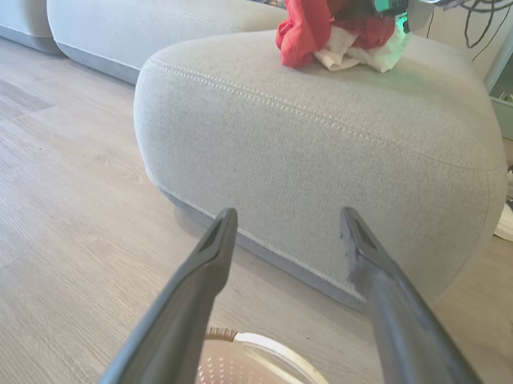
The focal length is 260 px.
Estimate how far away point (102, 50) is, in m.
1.038
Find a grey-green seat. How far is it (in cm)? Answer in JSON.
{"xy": [329, 138], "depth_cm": 29.7}
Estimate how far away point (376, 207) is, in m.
0.293
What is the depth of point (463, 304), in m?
0.533
